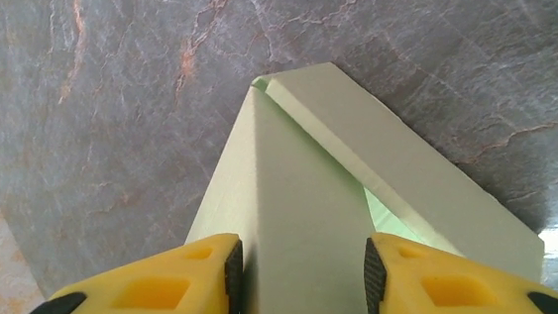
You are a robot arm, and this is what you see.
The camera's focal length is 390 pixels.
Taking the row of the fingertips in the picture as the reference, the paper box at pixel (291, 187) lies above it.
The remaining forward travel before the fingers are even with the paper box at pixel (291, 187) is 0.017m.
